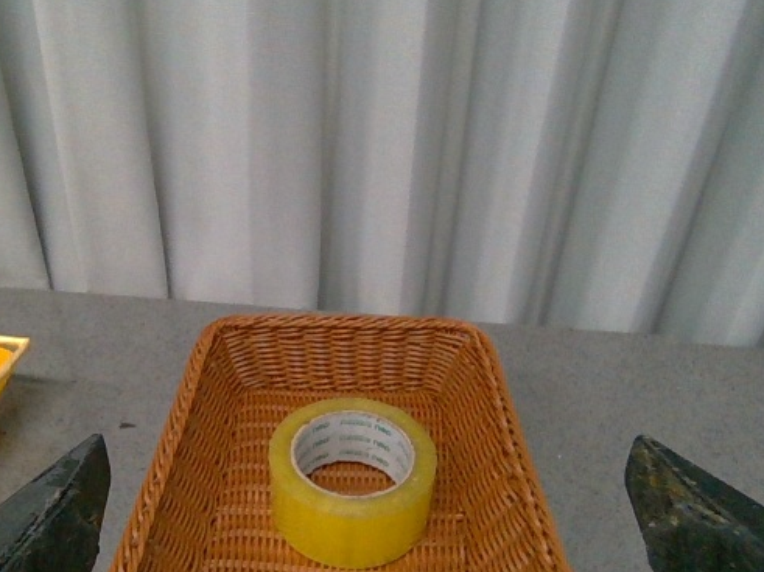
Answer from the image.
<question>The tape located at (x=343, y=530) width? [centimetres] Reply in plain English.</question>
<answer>Around 10.1 centimetres, I'd say.</answer>
